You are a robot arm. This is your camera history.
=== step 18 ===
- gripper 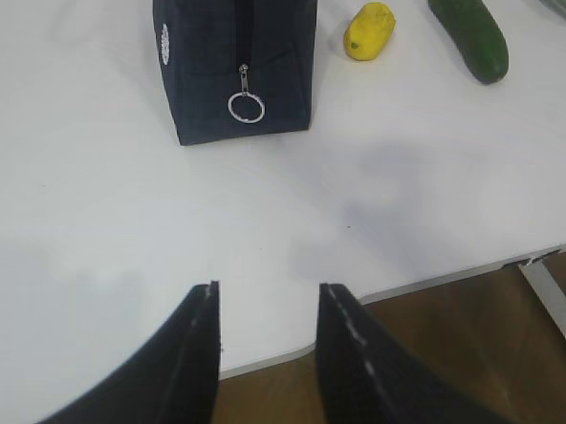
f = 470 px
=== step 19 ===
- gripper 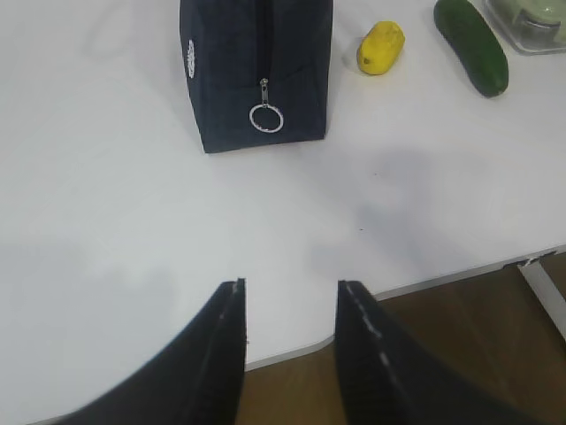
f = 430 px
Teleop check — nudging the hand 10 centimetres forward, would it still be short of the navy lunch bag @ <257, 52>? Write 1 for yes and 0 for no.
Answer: 1
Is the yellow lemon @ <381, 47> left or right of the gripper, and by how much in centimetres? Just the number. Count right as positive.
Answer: +10.1
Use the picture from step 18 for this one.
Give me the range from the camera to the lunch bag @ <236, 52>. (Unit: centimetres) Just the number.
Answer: 34.5
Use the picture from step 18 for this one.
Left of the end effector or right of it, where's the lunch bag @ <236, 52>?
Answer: left
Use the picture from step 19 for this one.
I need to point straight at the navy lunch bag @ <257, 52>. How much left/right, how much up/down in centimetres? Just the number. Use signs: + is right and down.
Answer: [-2.4, -5.7]
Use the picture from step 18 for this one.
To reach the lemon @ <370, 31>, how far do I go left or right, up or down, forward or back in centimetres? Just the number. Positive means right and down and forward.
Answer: [+10.5, -5.6, +39.5]
